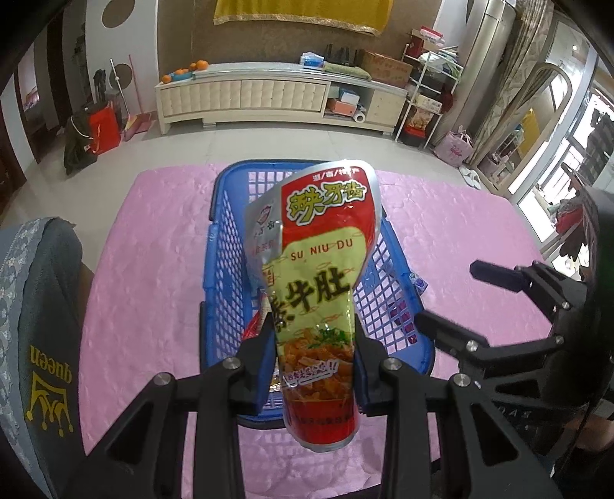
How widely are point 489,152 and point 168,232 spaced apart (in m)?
2.554

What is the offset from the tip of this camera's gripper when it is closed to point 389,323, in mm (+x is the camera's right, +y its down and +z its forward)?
(78, 30, 86)

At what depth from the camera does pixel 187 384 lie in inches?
2.67

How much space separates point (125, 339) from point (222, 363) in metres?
0.272

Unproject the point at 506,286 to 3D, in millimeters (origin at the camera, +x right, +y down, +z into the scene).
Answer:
(164, 24, 145)

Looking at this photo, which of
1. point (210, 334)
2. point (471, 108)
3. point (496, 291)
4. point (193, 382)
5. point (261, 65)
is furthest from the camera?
point (471, 108)

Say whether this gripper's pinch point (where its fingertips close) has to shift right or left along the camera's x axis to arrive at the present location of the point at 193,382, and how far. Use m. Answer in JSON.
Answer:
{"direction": "left", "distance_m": 0.043}

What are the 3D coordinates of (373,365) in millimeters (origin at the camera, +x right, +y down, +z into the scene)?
(24, 41, 80)

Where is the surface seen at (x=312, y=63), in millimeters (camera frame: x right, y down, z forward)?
(13, -1237, 1117)

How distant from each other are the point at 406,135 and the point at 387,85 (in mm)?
439

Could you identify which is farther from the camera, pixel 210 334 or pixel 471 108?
pixel 471 108

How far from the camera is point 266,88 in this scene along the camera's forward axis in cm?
116.9

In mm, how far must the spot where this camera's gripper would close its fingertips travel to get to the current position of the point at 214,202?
155

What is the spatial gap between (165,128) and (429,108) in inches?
74.48

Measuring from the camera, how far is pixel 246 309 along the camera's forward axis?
0.935 ft

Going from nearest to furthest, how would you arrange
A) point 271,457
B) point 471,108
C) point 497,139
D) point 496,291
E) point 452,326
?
point 452,326 → point 271,457 → point 496,291 → point 471,108 → point 497,139

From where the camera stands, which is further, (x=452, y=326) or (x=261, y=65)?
(x=261, y=65)

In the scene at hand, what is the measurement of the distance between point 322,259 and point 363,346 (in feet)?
0.134

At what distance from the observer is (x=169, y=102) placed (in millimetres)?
1060

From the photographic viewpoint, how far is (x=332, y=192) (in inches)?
4.32

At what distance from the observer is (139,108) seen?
121.6 centimetres

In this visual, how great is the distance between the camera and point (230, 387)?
0.067m

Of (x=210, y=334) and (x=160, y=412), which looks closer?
(x=160, y=412)

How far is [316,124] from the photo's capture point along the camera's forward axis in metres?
1.501

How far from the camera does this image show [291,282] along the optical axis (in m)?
0.103

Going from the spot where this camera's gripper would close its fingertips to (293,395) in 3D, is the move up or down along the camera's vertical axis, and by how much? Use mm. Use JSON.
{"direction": "down", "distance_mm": 27}

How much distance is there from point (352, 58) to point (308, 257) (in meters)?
1.905
